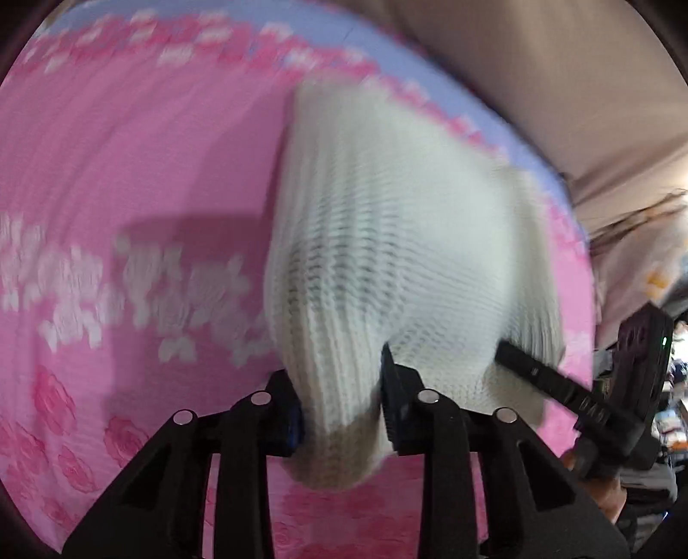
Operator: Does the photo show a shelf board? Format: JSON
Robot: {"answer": false}
Operator: Point to the pink flowered bedspread, then give the depth in inches. Format: JSON
Robot: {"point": [128, 171], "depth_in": 3.9}
